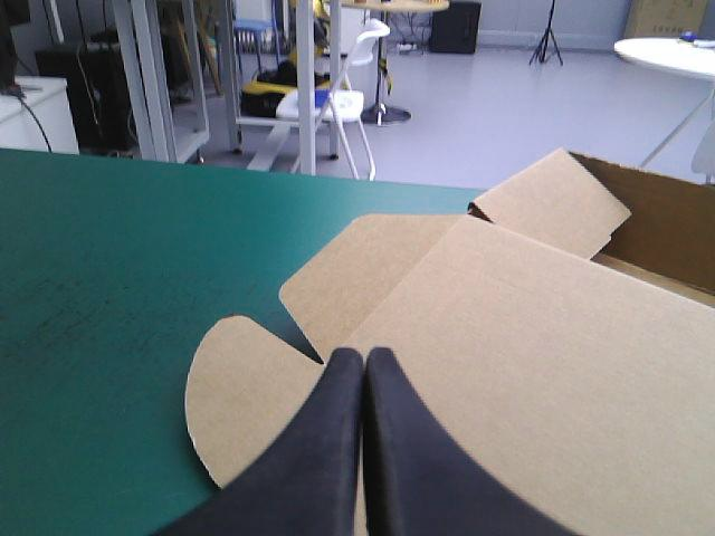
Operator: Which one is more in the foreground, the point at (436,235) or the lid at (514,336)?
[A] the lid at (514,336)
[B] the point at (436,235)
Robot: A
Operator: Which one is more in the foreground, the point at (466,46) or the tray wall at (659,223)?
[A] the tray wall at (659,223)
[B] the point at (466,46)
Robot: A
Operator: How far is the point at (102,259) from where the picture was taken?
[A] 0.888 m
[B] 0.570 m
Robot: B
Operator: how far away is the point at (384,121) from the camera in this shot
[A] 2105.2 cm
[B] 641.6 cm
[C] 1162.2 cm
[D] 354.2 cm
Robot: D
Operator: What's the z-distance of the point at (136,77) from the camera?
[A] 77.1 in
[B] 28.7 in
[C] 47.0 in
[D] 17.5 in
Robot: A
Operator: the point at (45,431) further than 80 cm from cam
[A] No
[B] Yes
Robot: A
